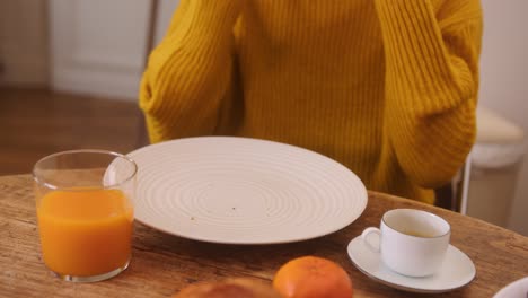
* **farther one between the white ceramic plate @ (244, 191) and the glass of orange juice @ (85, 212):** the white ceramic plate
* **closest between the white saucer and the point at (396, 164):** the white saucer
* **closer: the point at (214, 11) or the white teacup:** the white teacup
* **farthest of the point at (220, 150) and the point at (372, 133):** the point at (372, 133)
